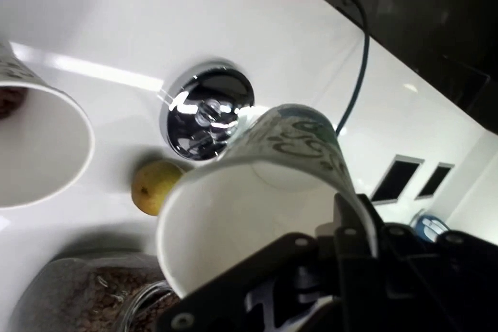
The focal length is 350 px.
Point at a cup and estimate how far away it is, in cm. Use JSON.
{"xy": [254, 197], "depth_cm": 21.5}
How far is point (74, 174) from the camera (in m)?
0.254
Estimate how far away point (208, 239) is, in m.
0.180
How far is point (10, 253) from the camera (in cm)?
38.1
